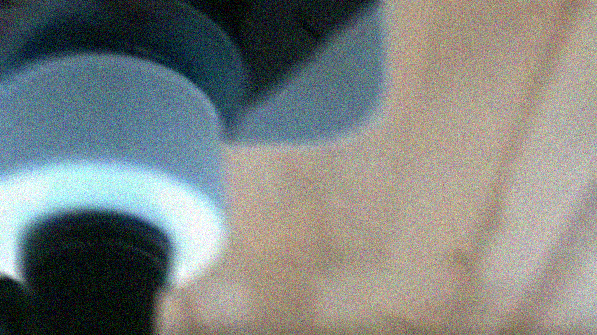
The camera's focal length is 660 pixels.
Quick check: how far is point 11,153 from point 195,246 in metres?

0.022 m

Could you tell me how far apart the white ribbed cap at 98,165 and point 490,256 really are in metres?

0.399 m

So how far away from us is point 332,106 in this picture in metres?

0.201 m

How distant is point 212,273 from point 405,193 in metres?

0.154 m

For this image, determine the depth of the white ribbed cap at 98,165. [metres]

0.063 m

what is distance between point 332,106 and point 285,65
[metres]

0.118 m

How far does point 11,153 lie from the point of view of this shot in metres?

0.064 m

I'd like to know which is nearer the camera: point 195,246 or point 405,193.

point 195,246

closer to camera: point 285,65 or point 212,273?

point 285,65

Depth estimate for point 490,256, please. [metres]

0.434 m

